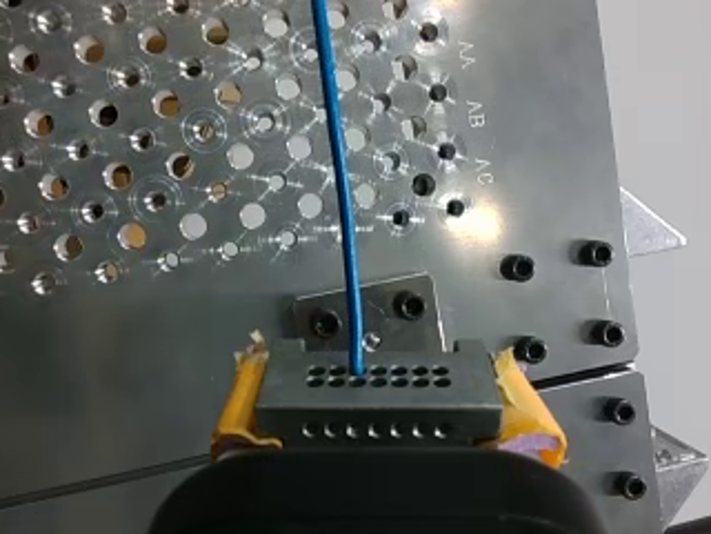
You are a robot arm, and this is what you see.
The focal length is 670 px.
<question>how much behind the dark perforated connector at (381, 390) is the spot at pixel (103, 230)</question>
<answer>10.9 cm</answer>
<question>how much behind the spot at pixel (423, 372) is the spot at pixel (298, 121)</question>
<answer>10.8 cm</answer>
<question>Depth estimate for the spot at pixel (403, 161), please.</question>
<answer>23.3 cm</answer>
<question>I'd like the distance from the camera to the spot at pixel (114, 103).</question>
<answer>21.9 cm</answer>
